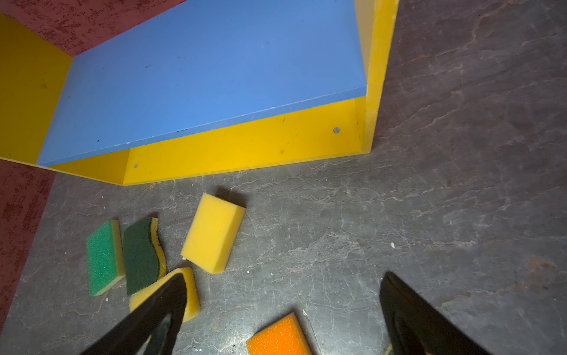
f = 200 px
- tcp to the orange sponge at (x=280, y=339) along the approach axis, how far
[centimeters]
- About 7.2 cm, forward only.
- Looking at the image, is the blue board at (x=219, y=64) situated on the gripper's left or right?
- My answer: left.
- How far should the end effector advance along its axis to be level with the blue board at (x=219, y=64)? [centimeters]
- Something like 19.0 cm.
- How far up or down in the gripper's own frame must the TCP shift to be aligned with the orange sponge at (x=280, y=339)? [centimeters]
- The TCP, moving up or down in the gripper frame to center on the orange sponge at (x=280, y=339), needs to go 19.0 cm down.
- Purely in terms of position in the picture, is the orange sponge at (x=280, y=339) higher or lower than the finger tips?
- The orange sponge at (x=280, y=339) is lower in the picture.
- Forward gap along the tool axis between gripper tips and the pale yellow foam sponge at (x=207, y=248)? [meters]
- 0.158 m along the approach axis.
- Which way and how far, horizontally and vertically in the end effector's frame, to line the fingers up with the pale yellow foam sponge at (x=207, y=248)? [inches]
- In gripper coordinates, pointing the fingers straight at the pale yellow foam sponge at (x=207, y=248) calls for a shift of 4.3 in left and 5.5 in down.
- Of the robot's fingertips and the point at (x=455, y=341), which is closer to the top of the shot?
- The robot's fingertips are nearer the top of the shot than the point at (x=455, y=341).
